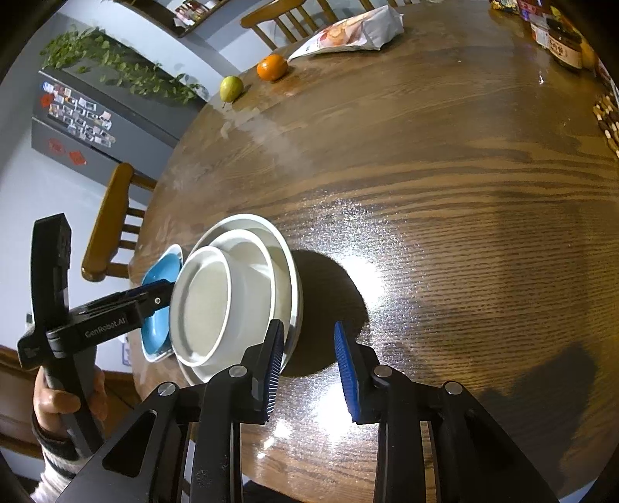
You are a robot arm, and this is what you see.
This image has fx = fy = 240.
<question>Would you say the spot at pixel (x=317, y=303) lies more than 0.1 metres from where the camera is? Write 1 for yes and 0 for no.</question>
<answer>1</answer>
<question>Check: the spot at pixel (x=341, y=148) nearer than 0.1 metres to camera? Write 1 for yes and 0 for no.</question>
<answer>0</answer>
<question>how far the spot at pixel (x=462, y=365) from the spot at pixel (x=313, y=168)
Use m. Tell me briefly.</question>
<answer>0.22 metres or so.</answer>
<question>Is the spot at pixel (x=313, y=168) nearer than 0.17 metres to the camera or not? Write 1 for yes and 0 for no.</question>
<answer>0</answer>
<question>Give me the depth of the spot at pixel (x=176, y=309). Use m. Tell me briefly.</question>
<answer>0.17 metres.</answer>
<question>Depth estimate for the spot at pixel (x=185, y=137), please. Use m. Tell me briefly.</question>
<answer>It's about 0.56 metres away.</answer>
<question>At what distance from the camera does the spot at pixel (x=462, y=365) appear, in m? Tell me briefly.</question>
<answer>About 0.12 metres.</answer>
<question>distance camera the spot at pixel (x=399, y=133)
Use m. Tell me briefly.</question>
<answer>Depth: 0.19 metres.</answer>
